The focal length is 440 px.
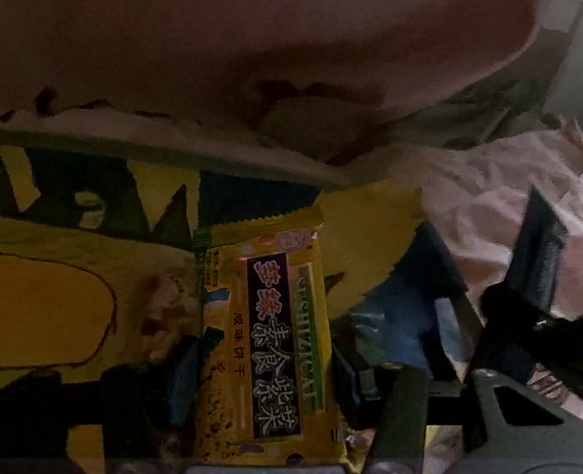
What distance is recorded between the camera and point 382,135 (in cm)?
49.7

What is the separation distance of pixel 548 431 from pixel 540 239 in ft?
0.611

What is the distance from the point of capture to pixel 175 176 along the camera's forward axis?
301 millimetres

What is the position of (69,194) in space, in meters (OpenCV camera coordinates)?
(-0.149, -0.029, 0.263)

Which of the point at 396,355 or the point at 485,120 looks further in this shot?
the point at 485,120

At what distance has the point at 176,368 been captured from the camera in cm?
10.5

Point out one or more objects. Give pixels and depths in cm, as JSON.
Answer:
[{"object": "yellow snack packet", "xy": [266, 340], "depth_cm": 13.2}]

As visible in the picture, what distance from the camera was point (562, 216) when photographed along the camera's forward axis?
0.342m

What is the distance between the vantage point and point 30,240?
22.4 cm

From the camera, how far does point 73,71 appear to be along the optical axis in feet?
1.311

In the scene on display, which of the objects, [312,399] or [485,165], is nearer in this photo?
[312,399]

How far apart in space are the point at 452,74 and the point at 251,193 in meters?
0.230

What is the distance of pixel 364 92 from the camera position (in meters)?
0.411

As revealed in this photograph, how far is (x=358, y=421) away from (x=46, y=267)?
197 mm

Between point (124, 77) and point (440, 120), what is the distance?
41.0 centimetres

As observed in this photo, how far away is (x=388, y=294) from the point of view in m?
0.312

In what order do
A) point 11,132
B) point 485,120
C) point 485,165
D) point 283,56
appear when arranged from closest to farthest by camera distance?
point 11,132 < point 283,56 < point 485,165 < point 485,120

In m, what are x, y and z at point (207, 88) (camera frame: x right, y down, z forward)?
(-0.092, -0.166, 0.458)
